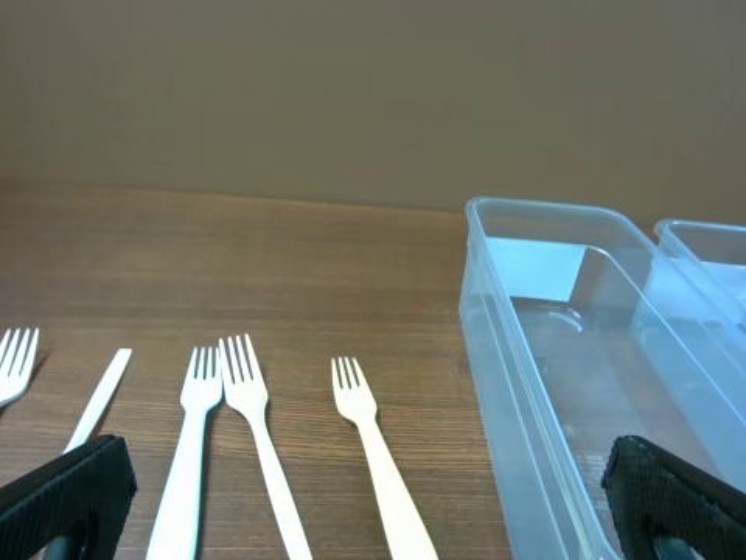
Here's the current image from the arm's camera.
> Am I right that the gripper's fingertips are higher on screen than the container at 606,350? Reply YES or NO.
NO.
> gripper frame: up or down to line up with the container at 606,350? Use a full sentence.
In gripper coordinates, the vertical direction toward the container at 606,350 is down.
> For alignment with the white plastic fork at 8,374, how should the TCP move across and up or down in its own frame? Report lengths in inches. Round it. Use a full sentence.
The in-plane displacement from the gripper axis to the white plastic fork at 8,374 amounts to 10 in left and 5 in down.
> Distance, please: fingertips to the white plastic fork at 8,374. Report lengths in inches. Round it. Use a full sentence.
The separation between the fingertips and the white plastic fork at 8,374 measures 13 in.
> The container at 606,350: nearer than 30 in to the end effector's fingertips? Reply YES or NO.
YES
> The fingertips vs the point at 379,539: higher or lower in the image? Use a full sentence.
In the image, the fingertips appear higher than the point at 379,539.
